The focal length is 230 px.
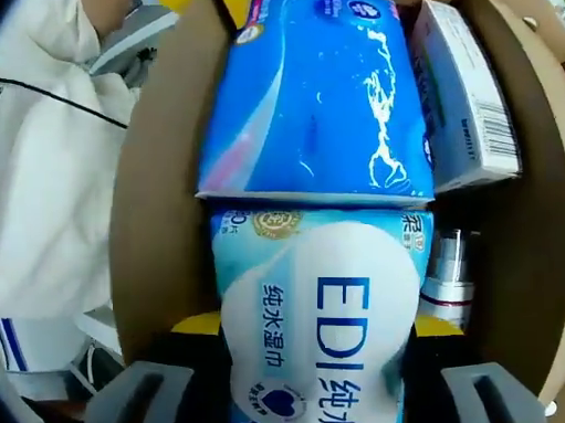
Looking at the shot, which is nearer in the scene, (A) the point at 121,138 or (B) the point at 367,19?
(B) the point at 367,19

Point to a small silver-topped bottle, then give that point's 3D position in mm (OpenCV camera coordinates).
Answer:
(447,273), at (85, 33, 96)

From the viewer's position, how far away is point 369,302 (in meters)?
0.069

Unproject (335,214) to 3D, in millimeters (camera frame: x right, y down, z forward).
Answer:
(19, 1, 82)

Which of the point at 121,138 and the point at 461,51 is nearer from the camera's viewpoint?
the point at 461,51

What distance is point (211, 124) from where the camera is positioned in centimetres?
9.0

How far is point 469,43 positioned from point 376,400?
7.05 inches

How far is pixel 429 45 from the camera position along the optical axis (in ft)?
0.284

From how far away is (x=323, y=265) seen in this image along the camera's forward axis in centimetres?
7.4

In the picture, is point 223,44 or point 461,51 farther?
point 223,44

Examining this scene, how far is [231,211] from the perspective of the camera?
0.306 ft

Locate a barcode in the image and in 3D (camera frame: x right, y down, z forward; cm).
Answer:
(498, 134), at (9.0, -3.4, 6.2)

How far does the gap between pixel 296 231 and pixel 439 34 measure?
0.415 ft

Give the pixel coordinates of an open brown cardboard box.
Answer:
(157, 184)

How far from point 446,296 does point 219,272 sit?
110 millimetres

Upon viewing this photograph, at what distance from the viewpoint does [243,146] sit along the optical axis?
85mm

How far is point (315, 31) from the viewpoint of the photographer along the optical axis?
0.087 metres

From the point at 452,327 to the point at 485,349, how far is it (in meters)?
0.044

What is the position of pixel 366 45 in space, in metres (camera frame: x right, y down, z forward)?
(0.037, -0.078, 0.083)

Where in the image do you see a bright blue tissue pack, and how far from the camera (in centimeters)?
(317,96), 8.3 centimeters

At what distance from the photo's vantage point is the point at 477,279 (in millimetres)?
90
